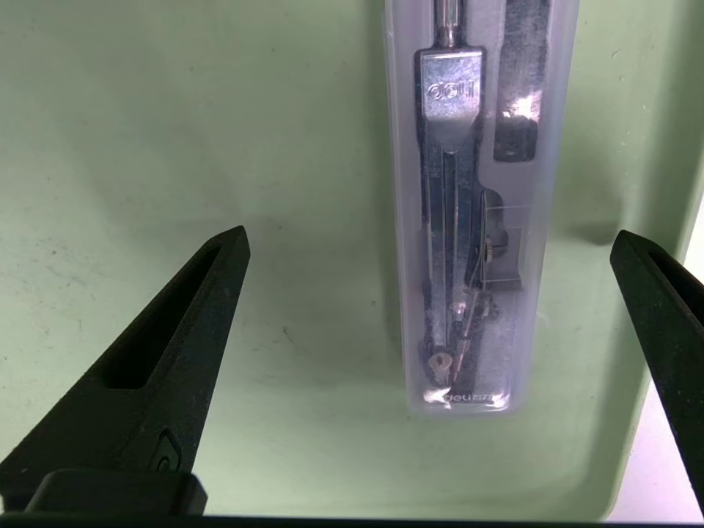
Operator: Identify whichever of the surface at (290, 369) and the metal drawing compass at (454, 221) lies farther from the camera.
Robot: The surface at (290, 369)
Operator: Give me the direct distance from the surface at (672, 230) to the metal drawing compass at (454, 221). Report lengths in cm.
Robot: About 6.1 cm
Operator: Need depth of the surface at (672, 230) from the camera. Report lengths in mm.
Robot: About 121 mm
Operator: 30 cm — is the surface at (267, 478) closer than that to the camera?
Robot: Yep
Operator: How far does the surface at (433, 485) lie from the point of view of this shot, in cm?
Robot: About 18.9 cm
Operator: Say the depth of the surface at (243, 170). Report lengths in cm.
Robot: About 12.3 cm
